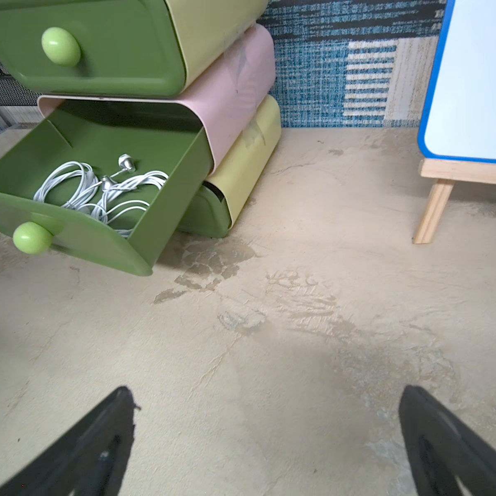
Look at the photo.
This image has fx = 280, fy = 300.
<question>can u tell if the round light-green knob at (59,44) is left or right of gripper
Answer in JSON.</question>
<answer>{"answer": "left"}</answer>
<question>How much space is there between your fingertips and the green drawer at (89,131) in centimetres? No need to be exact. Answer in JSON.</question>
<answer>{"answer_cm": 38}</answer>
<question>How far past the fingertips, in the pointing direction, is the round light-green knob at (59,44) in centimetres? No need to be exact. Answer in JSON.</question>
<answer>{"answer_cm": 19}</answer>
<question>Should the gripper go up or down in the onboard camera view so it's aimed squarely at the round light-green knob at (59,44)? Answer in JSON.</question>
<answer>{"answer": "up"}</answer>
